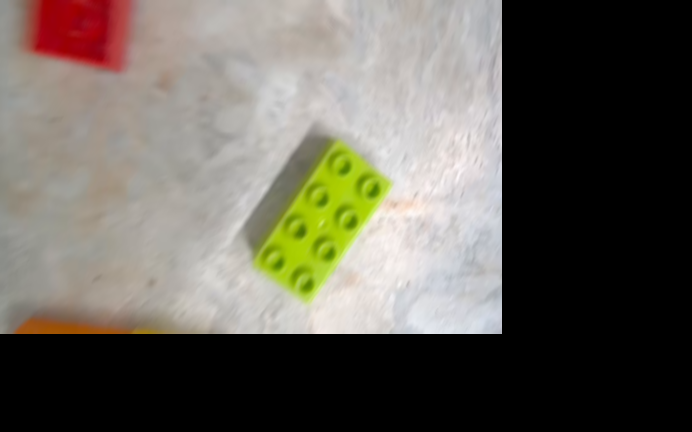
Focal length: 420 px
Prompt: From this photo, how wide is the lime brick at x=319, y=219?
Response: 3.5 cm

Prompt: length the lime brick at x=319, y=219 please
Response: 6.6 cm

